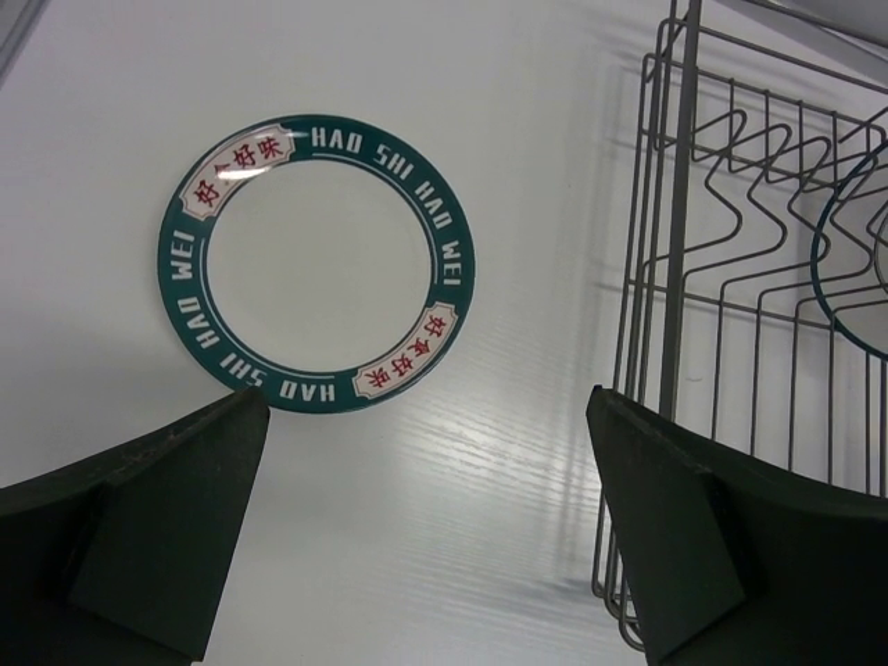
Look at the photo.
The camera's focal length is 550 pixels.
- my fingertips and the plate at (315, 250): how far apart?
- approx. 0.205 meters
